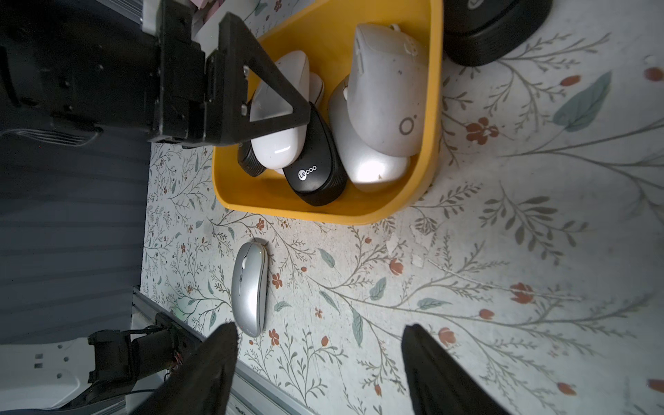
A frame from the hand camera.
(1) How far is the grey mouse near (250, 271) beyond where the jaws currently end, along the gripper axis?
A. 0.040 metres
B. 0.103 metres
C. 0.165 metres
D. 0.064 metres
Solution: C. 0.165 metres
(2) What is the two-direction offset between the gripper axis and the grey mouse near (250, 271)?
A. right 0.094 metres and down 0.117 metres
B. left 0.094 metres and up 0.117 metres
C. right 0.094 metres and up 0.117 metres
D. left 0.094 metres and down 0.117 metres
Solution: D. left 0.094 metres and down 0.117 metres
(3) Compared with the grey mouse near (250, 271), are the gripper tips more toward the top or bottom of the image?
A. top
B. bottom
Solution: B. bottom
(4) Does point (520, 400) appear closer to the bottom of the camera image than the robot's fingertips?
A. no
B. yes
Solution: B. yes
